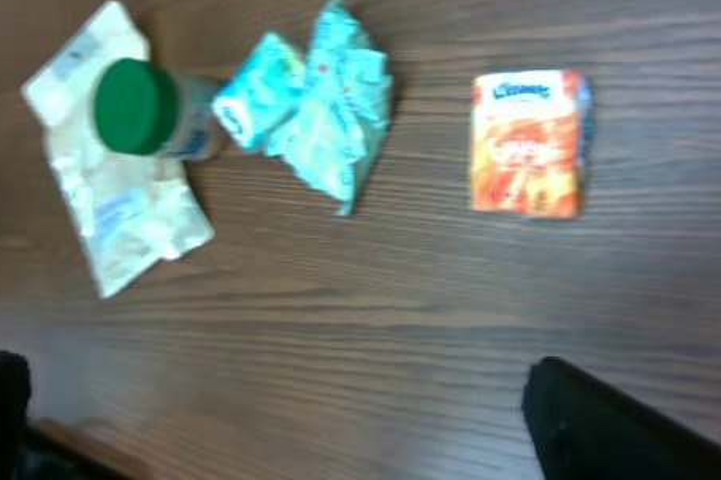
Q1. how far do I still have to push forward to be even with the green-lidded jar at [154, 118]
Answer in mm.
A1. 254 millimeters.

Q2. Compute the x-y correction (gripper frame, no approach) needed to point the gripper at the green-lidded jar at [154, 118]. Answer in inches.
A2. 3.5 inches left / 0.9 inches down.

